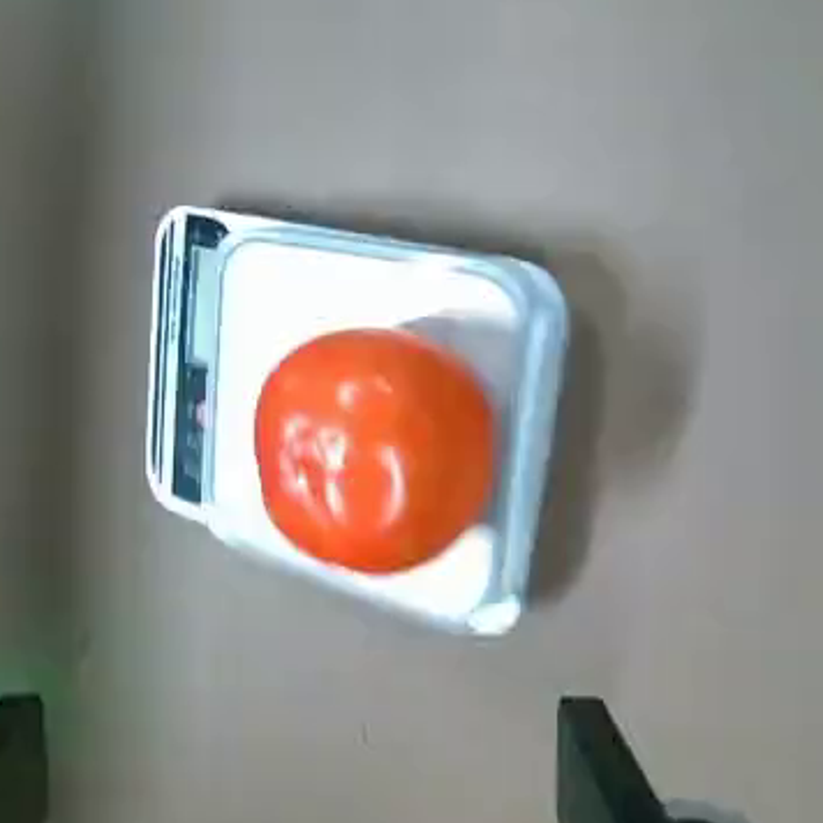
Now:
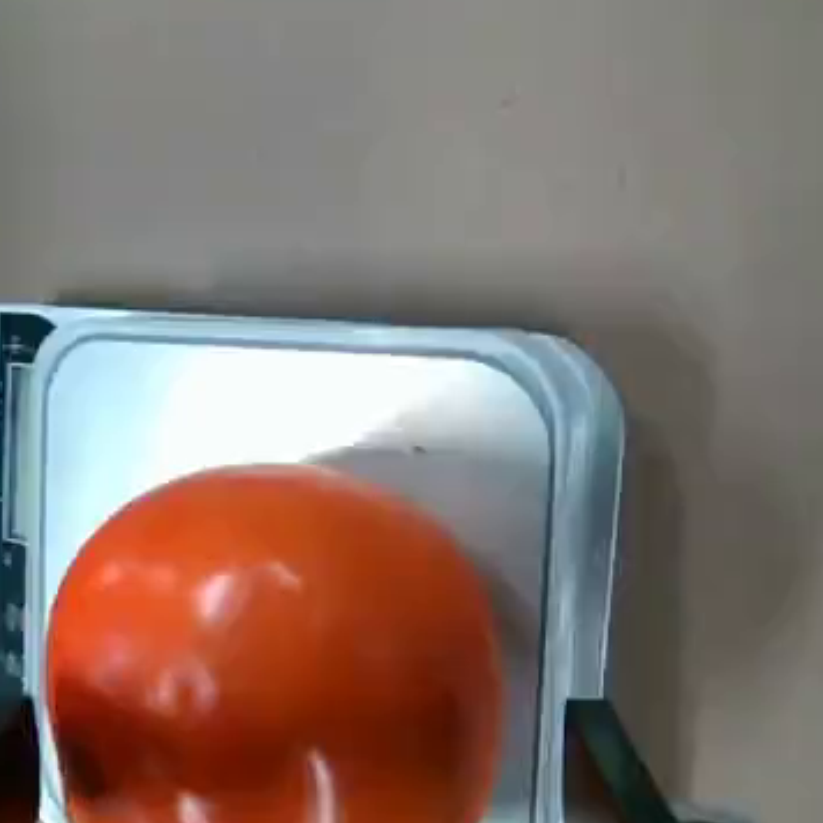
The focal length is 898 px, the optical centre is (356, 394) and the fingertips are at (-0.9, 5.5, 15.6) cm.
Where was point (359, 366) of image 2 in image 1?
[418, 273]
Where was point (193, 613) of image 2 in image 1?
[337, 402]
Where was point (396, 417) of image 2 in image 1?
[440, 306]
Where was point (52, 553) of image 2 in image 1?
[223, 371]
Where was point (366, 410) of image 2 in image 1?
[423, 299]
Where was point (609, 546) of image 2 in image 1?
[554, 390]
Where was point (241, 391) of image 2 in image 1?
[349, 282]
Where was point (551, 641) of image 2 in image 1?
[517, 438]
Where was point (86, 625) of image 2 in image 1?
[280, 406]
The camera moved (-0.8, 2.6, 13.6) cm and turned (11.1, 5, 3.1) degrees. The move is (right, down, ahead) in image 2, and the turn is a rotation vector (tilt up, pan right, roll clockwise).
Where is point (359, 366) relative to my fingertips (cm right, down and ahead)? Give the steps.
In image 1: (418, 273)
Lens distortion: small
Corrected for the turn = (418, 273) rotated by (-11.1, -5, -3.1) degrees = (337, 447)
Shift in y = 447 - 366 = 81 px
Pixels from centre = 447 - 394 = 53 px
Depth = (focal length * move down - pixels from centre * move ahead) / shift = (898 * 2.6 - 53 * 13.6) / 81 = (2334.8 - 720.8) / 81 = 1614 / 81 = 19.9 cm
Right of the camera = (x - centre x) * depth / focal length = (359 - 356) * 19.9 / 898 = 0.1 cm
Down from the camera = (y - centre y) * depth / focal length = (366 - 394) * 19.9 / 898 = -0.6 cm
From the fingertips = (right, down, depth) - fingertips = (0.1, -0.6, 19.9) - (-0.9, 5.5, 15.6) = (1.0, -6.1, 4.3) cm
Between the fingers? no
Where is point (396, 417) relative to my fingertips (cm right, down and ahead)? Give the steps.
In image 1: (440, 306)
Lens distortion: small
Corrected for the turn = (440, 306) rotated by (-11.1, -5, -3.1) degrees = (361, 478)
Shift in y = 478 - 417 = 61 px
Pixels from centre = 478 - 394 = 84 px
Depth = (focal length * move down - pixels from centre * move ahead) / shift = (898 * 2.6 - 84 * 13.6) / 61 = (2334.8 - 1142.4) / 61 = 1192.4 / 61 = 19.5 cm
Right of the camera = (x - centre x) * depth / focal length = (396 - 356) * 19.5 / 898 = 0.9 cm
Down from the camera = (y - centre y) * depth / focal length = (417 - 394) * 19.5 / 898 = 0.5 cm
From the fingertips = (right, down, depth) - fingertips = (0.9, 0.5, 19.5) - (-0.9, 5.5, 15.6) = (1.8, -5.0, 3.9) cm
Between the fingers? no
